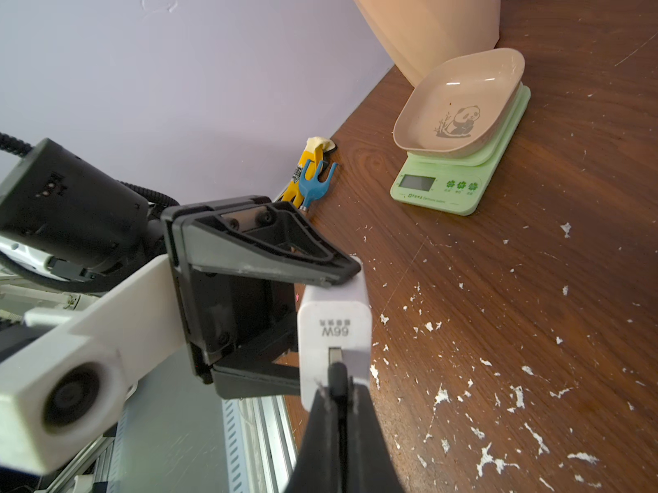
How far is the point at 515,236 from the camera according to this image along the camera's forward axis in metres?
0.299

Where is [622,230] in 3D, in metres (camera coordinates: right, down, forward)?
(0.265, -0.014, 0.244)

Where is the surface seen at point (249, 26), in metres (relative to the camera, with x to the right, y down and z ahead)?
(-0.147, -0.379, 0.514)

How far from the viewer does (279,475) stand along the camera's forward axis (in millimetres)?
357

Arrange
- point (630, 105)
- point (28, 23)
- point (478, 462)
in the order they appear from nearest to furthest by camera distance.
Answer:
point (478, 462) → point (630, 105) → point (28, 23)

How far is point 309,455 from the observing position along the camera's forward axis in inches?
2.48

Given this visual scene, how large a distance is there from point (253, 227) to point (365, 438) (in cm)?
10.8

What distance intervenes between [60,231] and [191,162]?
499mm

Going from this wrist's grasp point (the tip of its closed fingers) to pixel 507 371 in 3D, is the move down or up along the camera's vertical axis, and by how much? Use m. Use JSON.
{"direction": "down", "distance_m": 0.057}

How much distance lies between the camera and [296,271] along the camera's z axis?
0.385ft

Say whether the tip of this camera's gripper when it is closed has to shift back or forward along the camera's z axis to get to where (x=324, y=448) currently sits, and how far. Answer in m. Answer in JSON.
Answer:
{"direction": "back", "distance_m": 0.029}

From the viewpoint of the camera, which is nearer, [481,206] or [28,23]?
[481,206]

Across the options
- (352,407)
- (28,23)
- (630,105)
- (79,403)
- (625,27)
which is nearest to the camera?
(352,407)

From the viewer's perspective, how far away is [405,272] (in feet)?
1.190

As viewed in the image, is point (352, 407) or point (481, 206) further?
point (481, 206)

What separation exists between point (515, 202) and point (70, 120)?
2.314 feet

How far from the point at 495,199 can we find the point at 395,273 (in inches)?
5.79

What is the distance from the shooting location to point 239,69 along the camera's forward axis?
1.782 ft

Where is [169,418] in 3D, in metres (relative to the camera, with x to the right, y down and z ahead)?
(-0.322, 0.325, 0.564)

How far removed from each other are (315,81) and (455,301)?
1.715 ft

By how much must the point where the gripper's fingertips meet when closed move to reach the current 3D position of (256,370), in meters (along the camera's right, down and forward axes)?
(-0.040, 0.009, 0.050)

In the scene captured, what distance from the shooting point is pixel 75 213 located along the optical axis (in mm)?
157

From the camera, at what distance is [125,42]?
464mm

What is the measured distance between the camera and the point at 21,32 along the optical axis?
423 mm

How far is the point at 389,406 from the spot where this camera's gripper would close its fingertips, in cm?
24.8

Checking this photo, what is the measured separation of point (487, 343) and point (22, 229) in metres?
0.354

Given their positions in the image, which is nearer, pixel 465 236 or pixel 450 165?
pixel 465 236
